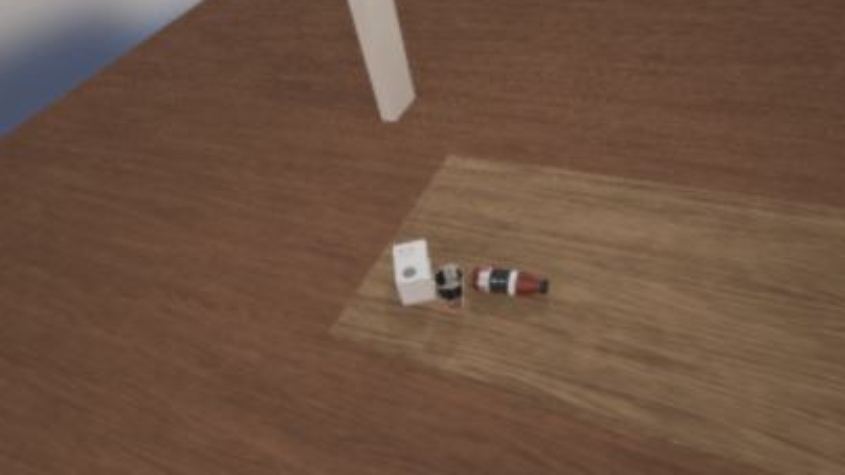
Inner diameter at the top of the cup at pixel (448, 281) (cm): 6 cm
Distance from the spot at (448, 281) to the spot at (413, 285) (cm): 7 cm
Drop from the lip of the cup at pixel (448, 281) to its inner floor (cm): 8 cm
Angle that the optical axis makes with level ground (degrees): 43 deg
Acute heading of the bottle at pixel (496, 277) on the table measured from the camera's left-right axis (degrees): 19 deg
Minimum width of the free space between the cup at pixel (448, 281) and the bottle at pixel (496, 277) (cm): 2 cm
